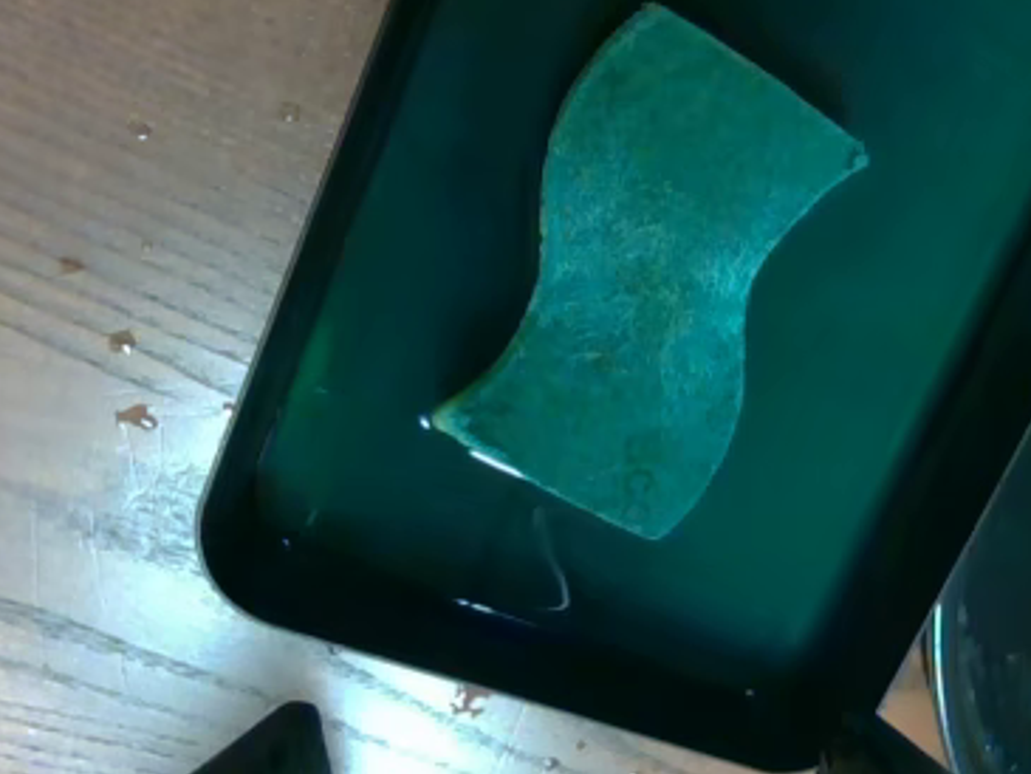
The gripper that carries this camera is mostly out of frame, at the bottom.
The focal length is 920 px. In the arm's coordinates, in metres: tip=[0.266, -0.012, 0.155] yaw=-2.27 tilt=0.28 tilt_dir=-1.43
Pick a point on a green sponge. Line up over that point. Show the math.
Green sponge: pixel (693, 156)
Going straight down, the gripper lands at: (468, 434)
Error right in the picture ≈ 0.055 m
Error up in the picture ≈ 0.067 m
Picture right, in the arm's axes = (cos(yaw), sin(yaw)) = (cos(-2.27), sin(-2.27)) = (-0.644, -0.765)
Picture up, in the arm's axes = (-sin(yaw), cos(yaw)) = (0.765, -0.644)
Move = error right · picture right + error up · picture up = 0.055 · (-0.644, -0.765) + 0.067 · (0.765, -0.644) = (0.016, -0.085) m
Target = tip + move = (0.266, -0.012) + (0.016, -0.085) = (0.282, -0.097) m
Length of the move = √(0.016² + (-0.085)²) = 0.086 m
Lined up before the move (within 0.02 m)? 0.086 ≥ 0.02, so no
